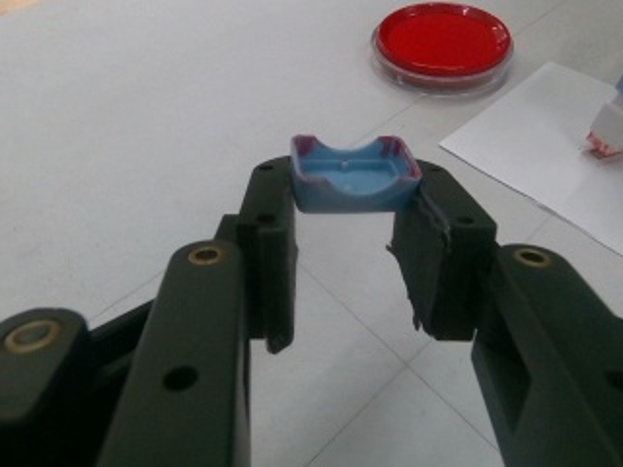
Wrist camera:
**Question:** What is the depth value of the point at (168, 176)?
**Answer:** 20.7 centimetres

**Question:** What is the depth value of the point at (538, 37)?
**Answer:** 26.2 centimetres

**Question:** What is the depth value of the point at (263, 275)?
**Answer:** 8.1 centimetres

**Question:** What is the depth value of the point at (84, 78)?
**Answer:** 26.3 centimetres

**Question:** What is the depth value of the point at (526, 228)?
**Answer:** 17.5 centimetres

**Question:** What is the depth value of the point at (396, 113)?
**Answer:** 22.5 centimetres

